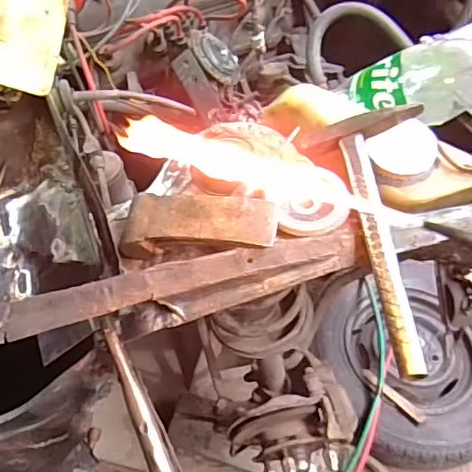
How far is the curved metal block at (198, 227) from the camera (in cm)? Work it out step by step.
Edge pixels: (123, 227), (277, 226)
True size ≈ 15.2 cm
Size in pixels = sqrt((277 - 123)^2 + (227 - 226)^2) = 154 px
Focal length ≈ 560 px
Distance from the camera = focal length * true size / size in pixels = 560 * 15.2 / 154 = 55.3 cm
